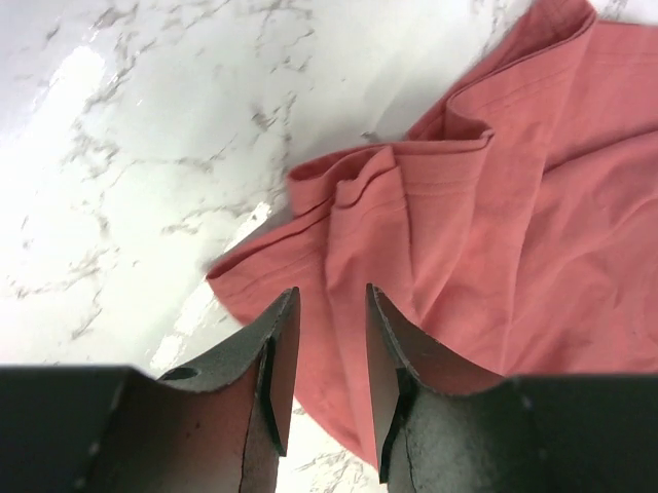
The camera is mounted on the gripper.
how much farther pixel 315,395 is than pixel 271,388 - 17.9 cm
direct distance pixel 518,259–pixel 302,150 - 16.3 cm
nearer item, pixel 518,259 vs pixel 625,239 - pixel 518,259
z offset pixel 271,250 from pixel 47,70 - 6.1 cm
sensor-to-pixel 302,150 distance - 21.0 cm
